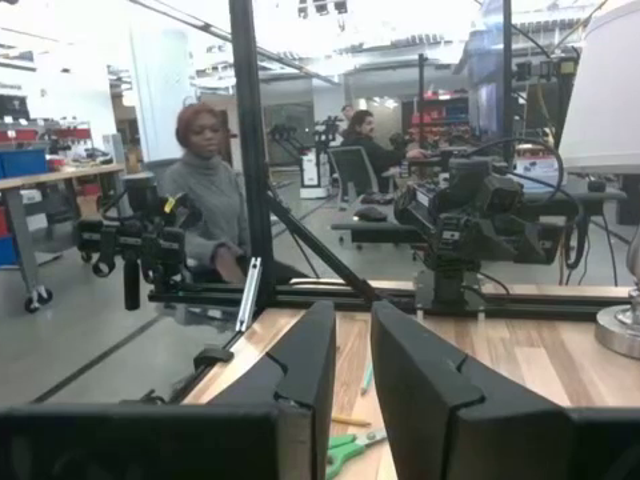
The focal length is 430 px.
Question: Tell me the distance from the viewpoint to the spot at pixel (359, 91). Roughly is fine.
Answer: The spot at pixel (359, 91) sits about 4417 mm away.

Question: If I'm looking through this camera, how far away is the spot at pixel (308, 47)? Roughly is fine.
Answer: It's 4434 mm away.

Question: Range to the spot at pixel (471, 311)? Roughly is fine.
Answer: 778 mm from the camera.

